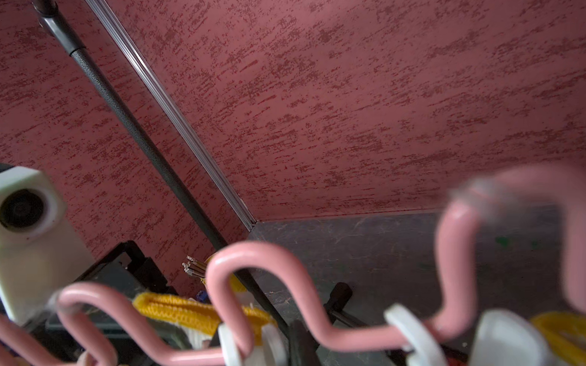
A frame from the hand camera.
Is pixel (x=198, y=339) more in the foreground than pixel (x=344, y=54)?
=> Yes
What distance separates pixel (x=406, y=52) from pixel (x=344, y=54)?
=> 0.111 m
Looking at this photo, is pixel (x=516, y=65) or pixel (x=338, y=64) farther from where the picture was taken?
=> Pixel (x=338, y=64)
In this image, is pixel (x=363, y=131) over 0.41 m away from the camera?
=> Yes
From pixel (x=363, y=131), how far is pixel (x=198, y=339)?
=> 0.569 m
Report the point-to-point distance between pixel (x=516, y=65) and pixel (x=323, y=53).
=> 0.312 m
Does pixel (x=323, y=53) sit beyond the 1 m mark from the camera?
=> No
